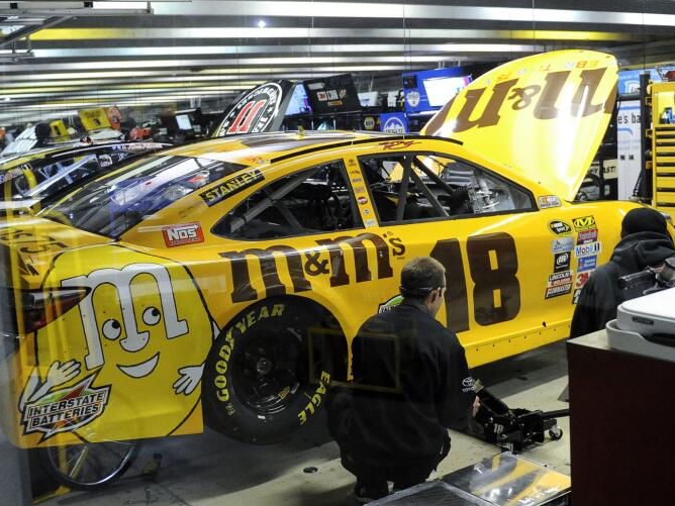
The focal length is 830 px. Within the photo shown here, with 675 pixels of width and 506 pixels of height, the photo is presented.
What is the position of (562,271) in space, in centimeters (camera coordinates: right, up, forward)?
(118, -10, 431)

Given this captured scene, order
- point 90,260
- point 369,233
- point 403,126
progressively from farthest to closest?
point 403,126 → point 369,233 → point 90,260

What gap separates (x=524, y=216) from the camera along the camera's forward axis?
4.21 meters

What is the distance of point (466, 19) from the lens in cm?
430

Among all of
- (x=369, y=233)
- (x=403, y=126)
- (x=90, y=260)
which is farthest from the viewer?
(x=403, y=126)

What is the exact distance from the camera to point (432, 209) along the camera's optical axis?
393cm

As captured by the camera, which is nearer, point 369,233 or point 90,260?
point 90,260

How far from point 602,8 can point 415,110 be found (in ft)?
3.72

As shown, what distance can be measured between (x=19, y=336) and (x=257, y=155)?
1222 mm

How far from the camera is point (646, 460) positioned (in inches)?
45.6

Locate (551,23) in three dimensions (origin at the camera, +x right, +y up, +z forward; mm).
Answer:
(1172, 1257, 4527)

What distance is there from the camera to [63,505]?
3.12 metres

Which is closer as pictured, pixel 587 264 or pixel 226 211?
pixel 226 211

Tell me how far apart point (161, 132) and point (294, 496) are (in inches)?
62.9

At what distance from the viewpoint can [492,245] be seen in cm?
397

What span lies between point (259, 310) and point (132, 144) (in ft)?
2.92

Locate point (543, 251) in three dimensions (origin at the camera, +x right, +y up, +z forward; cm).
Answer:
(105, 1, 421)

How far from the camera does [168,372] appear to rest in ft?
10.1

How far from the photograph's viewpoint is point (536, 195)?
4.34 metres

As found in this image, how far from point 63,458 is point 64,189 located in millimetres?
1106

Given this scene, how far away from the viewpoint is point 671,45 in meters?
4.39

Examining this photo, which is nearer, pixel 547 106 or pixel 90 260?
pixel 90 260

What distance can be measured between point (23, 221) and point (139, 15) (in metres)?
0.93
